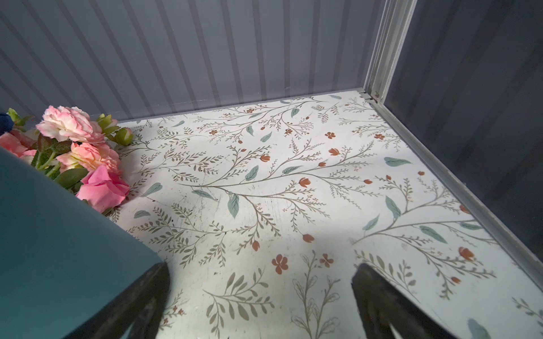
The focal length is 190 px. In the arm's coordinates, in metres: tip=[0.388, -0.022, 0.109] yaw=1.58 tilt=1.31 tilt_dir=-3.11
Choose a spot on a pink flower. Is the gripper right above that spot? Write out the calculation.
Pink flower: pixel (104, 189)
Where the gripper would land: (274, 324)
Offset right in the image ~ -0.200 m
Offset up in the image ~ 0.116 m
Image right, in the arm's axes = (cos(yaw), sin(yaw)) = (cos(1.58), sin(1.58)) = (-0.009, 1.000)
Image up, in the arm's axes = (-sin(yaw), cos(yaw)) = (-1.000, -0.009)
Move = offset right * image right + offset up * image up = -0.200 * (-0.009, 1.000) + 0.116 * (-1.000, -0.009) = (-0.114, -0.201) m
New position = tip + move = (0.388, -0.022) + (-0.114, -0.201) = (0.274, -0.223) m
Distance to move = sqrt((-0.114)**2 + (-0.201)**2) = 0.231 m
Lined up (within 0.02 m)? 0.231 >= 0.02, so no
